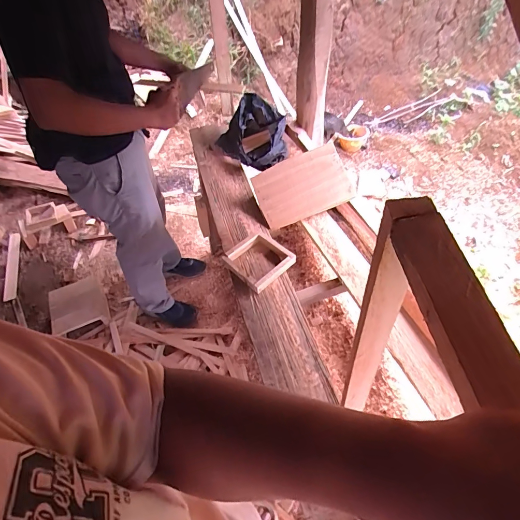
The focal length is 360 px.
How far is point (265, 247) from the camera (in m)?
1.029
